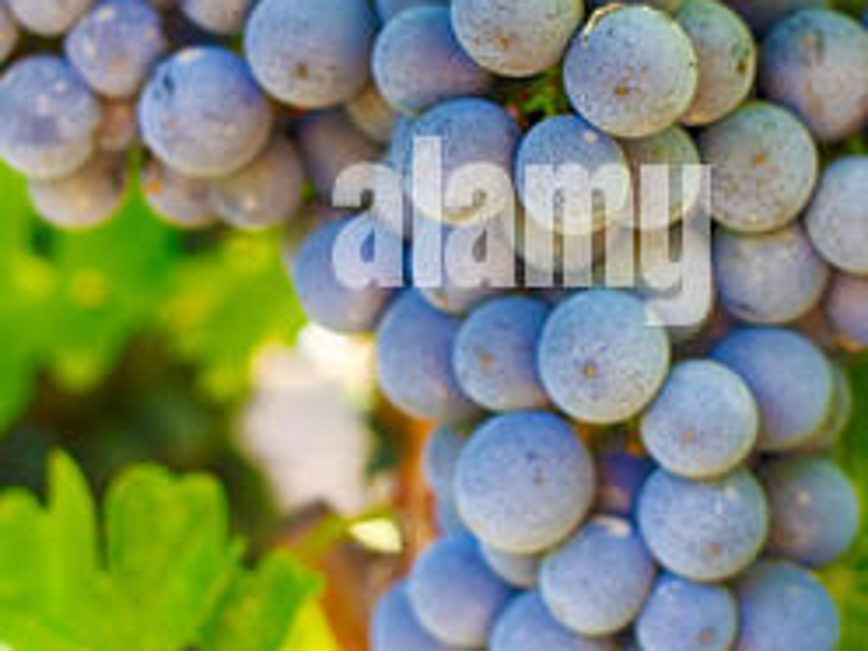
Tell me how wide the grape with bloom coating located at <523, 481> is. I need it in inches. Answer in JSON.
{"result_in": 0.5}

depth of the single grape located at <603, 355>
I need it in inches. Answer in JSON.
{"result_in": 9.6}

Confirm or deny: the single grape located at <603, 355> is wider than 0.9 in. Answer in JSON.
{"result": false}

